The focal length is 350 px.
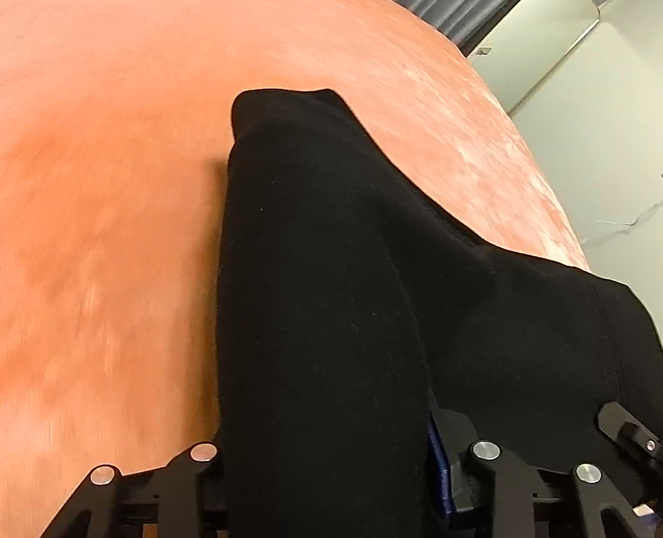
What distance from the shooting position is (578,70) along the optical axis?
4.623 ft

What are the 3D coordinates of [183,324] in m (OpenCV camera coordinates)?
(-0.061, 0.022, 0.135)

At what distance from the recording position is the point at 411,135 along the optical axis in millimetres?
370

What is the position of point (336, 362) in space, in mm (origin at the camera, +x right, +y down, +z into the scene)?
(1, 24, 88)

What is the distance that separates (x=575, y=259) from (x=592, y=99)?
4.918 ft

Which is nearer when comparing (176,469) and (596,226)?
(176,469)

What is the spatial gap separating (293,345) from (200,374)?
6.1 cm

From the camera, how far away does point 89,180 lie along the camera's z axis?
0.466 ft

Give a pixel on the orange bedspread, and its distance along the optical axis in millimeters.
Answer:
(61,199), 128 millimeters

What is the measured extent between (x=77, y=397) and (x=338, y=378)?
0.310 feet

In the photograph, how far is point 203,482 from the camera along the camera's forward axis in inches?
2.72

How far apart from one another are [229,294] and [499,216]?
0.377m

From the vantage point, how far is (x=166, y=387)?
0.384ft

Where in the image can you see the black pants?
(346, 284)

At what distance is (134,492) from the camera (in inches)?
2.49

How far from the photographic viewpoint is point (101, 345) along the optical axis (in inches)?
4.35

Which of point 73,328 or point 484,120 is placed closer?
point 73,328

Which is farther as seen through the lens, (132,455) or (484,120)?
(484,120)

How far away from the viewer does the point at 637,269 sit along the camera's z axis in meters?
1.010
